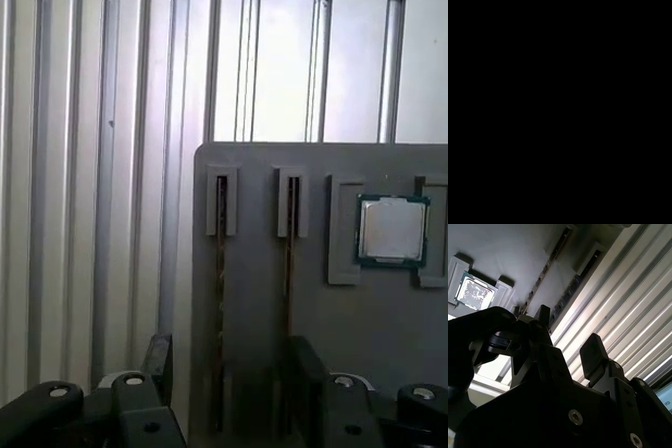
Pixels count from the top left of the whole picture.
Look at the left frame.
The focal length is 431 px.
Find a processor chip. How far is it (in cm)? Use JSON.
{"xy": [392, 229], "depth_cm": 22.0}
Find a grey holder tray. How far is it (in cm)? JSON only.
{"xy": [394, 351], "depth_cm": 23.5}
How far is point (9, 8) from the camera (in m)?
0.25
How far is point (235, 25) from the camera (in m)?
0.24
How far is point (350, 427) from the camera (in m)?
0.09
